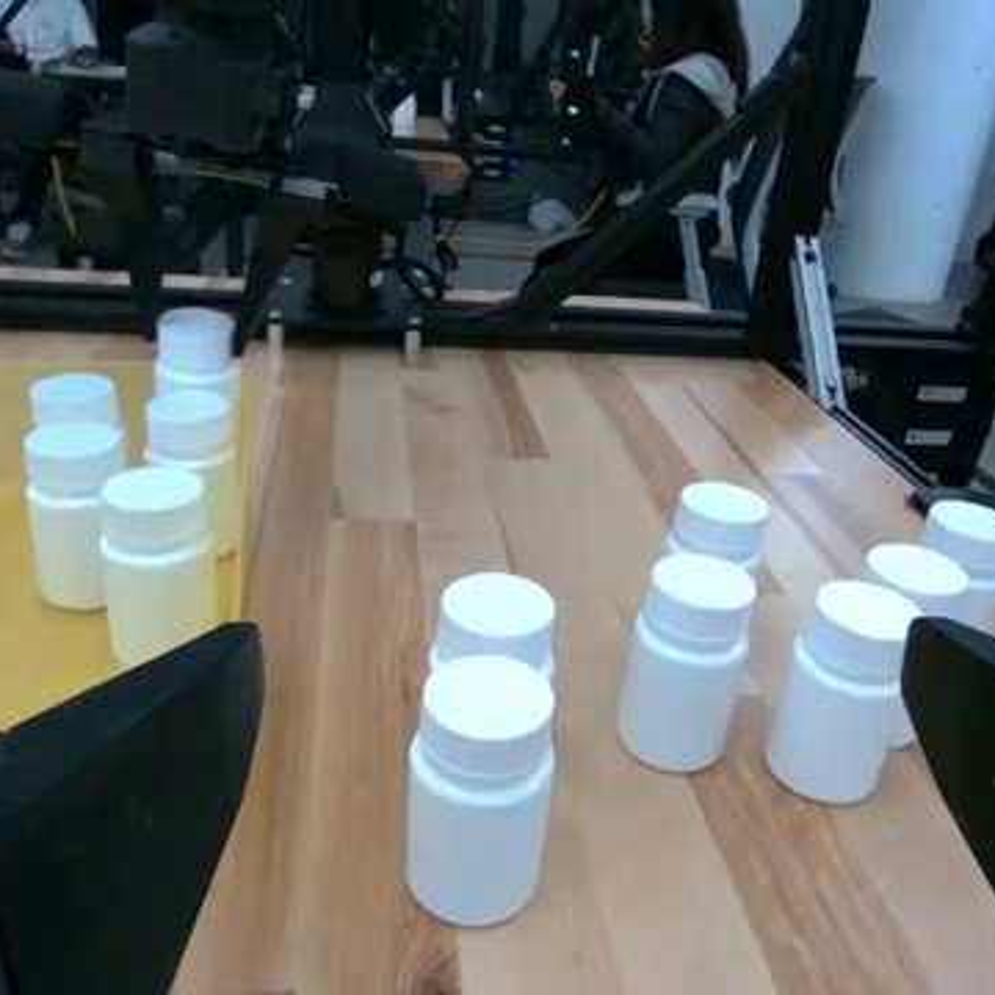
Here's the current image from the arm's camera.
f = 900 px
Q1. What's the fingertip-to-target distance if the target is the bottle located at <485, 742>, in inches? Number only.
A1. 4.9

